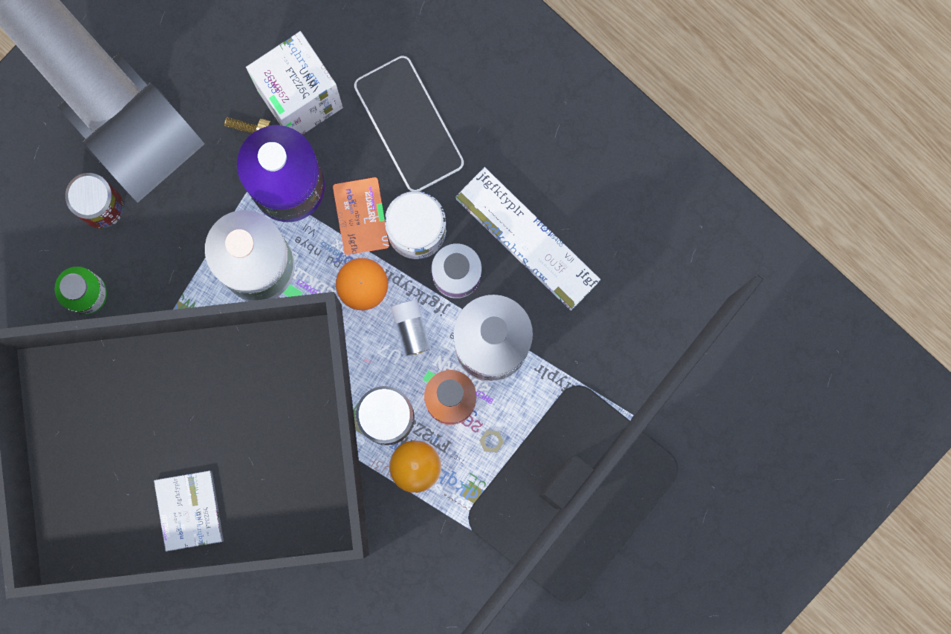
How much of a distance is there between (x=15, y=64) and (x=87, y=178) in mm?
227

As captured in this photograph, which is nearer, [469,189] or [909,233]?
[469,189]

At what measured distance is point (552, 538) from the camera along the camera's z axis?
313.3 centimetres

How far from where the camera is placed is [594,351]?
363.6 cm

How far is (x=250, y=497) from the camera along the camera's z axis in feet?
11.871

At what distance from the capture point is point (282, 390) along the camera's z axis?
11.897ft

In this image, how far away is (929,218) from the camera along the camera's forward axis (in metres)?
4.521

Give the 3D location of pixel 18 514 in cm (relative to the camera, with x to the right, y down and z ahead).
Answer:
(-52.3, 22.6, 349.3)

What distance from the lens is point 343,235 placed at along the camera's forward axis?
11.943ft

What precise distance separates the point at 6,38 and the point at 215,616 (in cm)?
125.9

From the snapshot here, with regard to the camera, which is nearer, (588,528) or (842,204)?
(588,528)

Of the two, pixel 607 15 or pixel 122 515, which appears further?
pixel 607 15

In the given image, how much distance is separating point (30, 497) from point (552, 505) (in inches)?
24.29

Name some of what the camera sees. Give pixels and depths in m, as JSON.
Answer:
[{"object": "bolt", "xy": [246, 125], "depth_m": 3.632}, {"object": "box", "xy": [527, 238], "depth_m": 3.608}]

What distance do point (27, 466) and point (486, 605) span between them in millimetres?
601

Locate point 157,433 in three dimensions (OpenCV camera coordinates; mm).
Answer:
(-378, 138, 3622)

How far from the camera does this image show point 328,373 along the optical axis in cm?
362.8

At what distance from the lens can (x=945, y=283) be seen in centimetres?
451.6
